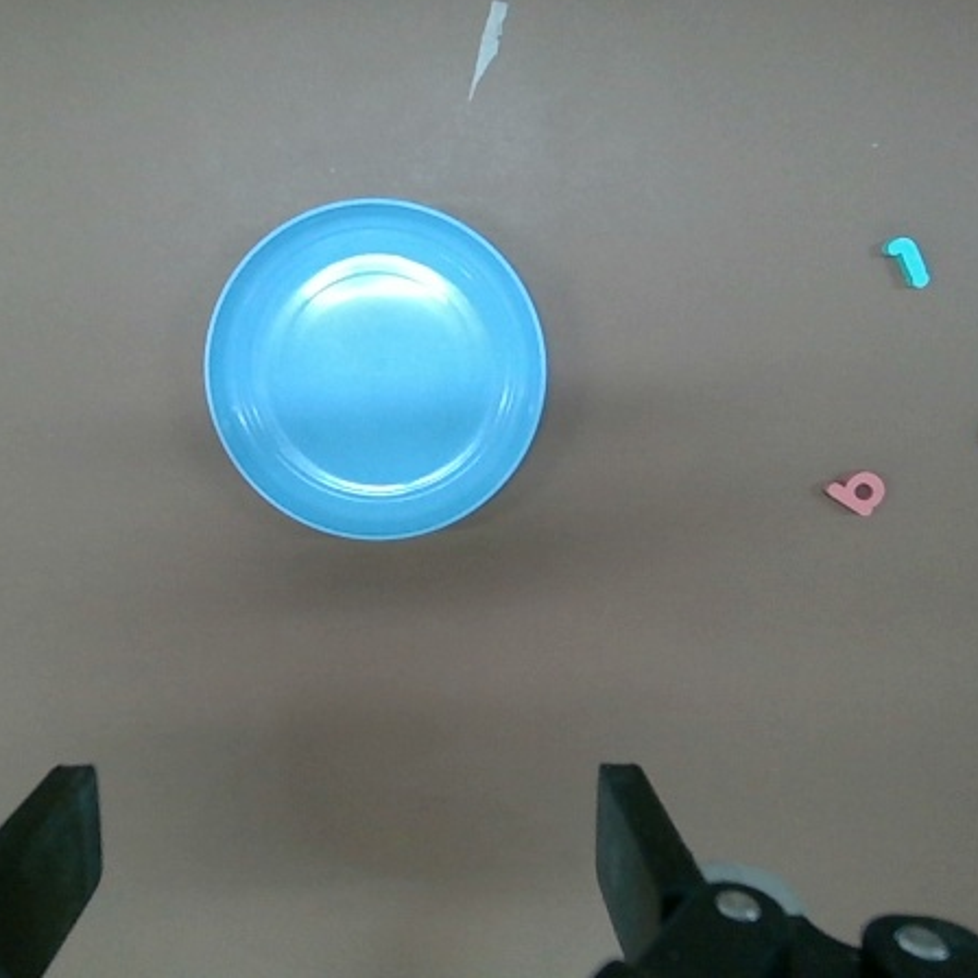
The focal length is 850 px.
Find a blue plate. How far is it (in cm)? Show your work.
Location: (376, 361)
Edge pixels: (375, 199), (375, 538)
Span in the image = 538 - 199 = 339 px
True span ≈ 19.8 cm
Distance = focal length · true span / span in the image = 850 · 19.8 / 339 = 49.6 cm
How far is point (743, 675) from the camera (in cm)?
54.8
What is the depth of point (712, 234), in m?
0.494
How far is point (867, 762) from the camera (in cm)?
55.9
